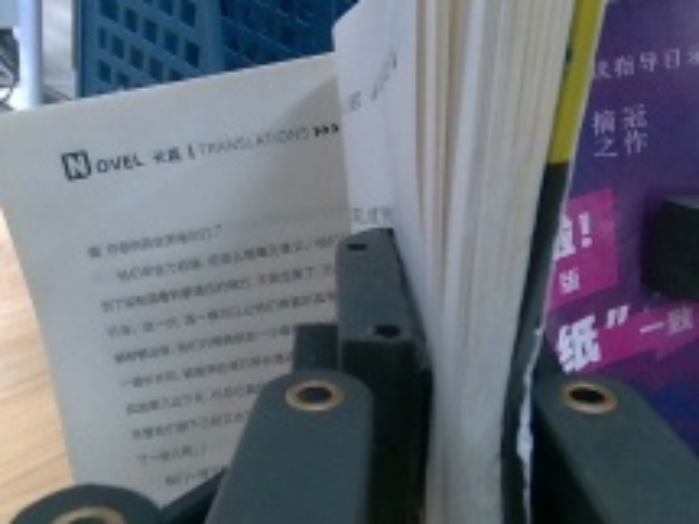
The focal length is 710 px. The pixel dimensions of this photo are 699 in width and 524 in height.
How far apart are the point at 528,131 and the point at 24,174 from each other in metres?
0.126

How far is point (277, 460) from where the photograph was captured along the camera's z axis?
0.062 metres

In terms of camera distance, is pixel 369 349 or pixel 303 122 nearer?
pixel 369 349

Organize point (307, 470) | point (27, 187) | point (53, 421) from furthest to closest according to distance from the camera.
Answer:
point (53, 421)
point (27, 187)
point (307, 470)

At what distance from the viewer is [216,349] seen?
17.1 centimetres

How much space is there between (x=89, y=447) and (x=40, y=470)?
14.2 centimetres

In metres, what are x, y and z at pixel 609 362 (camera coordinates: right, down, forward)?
(0.065, 0.025, 0.175)

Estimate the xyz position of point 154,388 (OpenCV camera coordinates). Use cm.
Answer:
(-4.7, 3.1, 17.1)

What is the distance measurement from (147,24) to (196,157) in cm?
25.0

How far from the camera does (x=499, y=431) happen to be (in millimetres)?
71

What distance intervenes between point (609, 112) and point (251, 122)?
0.080 m

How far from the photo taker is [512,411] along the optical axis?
0.229ft

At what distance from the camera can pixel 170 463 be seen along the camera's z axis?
0.572 ft

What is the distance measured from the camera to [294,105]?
0.525 feet

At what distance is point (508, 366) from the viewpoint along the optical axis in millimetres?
70

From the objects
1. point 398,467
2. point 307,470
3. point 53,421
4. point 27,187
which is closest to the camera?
point 307,470

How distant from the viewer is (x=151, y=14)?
373 mm

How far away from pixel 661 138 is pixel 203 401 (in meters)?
0.124

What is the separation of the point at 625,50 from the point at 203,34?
0.245m

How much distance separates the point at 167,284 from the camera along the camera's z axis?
0.167 m

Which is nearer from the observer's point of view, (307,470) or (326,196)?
(307,470)

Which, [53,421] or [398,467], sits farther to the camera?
[53,421]

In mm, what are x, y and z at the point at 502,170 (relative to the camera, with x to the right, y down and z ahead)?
(16, -9, 72)
